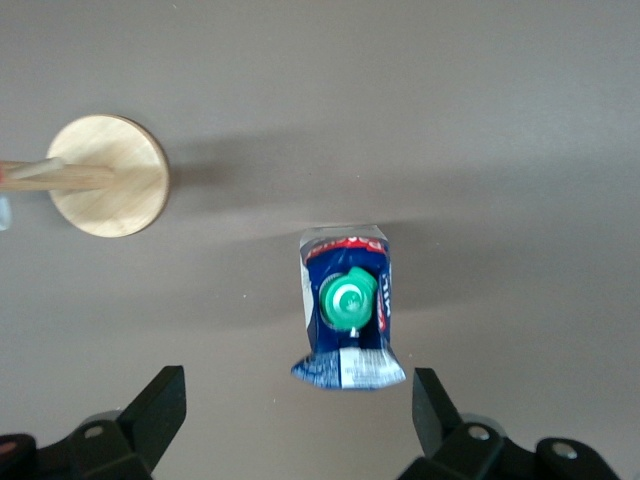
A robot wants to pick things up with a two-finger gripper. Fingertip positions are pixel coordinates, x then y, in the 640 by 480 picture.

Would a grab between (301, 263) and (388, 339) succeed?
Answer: No

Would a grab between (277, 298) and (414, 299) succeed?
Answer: Yes

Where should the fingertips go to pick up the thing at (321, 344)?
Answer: [[287, 302], [405, 301]]

